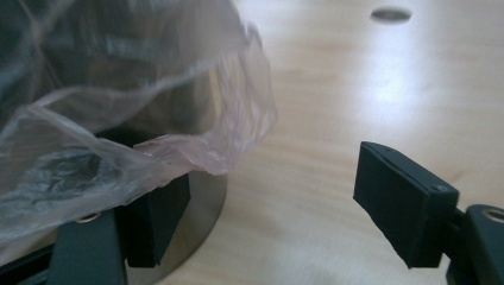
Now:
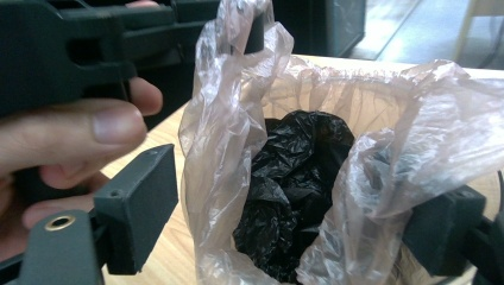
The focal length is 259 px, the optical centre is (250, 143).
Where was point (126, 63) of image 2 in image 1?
moved
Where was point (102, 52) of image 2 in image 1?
moved
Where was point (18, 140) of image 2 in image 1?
out of view
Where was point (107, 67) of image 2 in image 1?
moved
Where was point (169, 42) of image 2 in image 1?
moved
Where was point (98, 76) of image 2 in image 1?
moved
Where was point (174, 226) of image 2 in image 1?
out of view
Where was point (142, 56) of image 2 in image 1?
moved
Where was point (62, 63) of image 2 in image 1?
moved
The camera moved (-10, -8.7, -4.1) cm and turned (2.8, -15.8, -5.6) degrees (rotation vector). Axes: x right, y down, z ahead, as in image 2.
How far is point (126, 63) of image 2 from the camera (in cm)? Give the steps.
Same point in image 1: it moved, so can't triangulate
Depth by eye ≈ 7.5 cm
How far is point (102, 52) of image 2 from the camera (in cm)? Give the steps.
Same point in image 1: it moved, so can't triangulate
Depth by eye ≈ 7.1 cm
